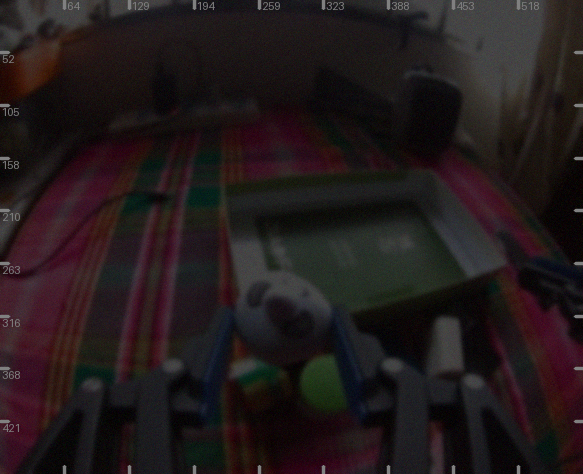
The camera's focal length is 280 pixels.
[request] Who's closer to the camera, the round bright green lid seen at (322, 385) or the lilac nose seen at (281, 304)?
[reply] The lilac nose.
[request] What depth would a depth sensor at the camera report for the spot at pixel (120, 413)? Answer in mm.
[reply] 57 millimetres.
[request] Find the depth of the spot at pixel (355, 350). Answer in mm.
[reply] 85 millimetres.
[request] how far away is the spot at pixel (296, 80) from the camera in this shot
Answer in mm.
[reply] 485 millimetres.
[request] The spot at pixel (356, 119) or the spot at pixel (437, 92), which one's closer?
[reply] The spot at pixel (437, 92).
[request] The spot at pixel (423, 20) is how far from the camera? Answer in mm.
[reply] 427 millimetres.
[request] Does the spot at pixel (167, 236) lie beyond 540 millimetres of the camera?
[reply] Nope.
